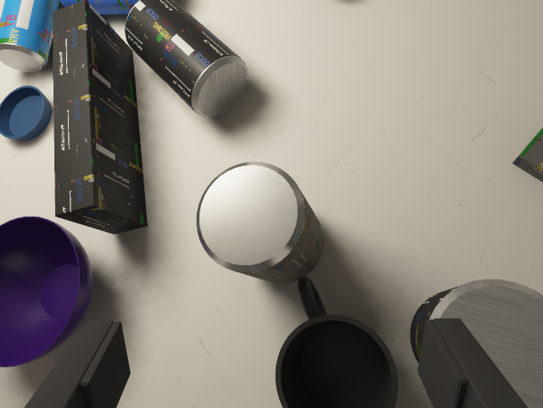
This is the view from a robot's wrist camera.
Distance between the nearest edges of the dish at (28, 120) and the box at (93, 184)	6.8 centimeters
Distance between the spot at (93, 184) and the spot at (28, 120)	21.3 centimeters
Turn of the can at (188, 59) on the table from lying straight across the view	47°
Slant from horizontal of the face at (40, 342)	51°
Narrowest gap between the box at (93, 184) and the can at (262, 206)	10.2 centimeters
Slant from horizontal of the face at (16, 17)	24°
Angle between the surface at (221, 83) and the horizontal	90°
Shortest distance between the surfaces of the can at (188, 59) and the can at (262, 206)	10.2 centimeters
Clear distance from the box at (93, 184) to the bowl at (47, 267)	1.1 centimeters
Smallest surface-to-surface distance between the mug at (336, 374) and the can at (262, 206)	0.5 centimeters
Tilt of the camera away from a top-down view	21°
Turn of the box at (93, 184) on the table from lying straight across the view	80°
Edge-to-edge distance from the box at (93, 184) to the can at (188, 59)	1.6 centimeters
